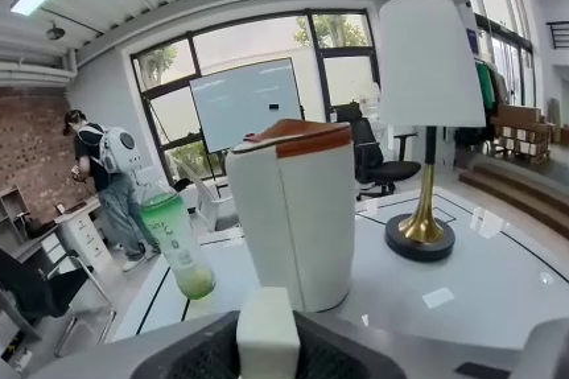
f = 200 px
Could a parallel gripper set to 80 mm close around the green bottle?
yes
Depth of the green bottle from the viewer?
275 mm
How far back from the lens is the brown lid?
160 mm
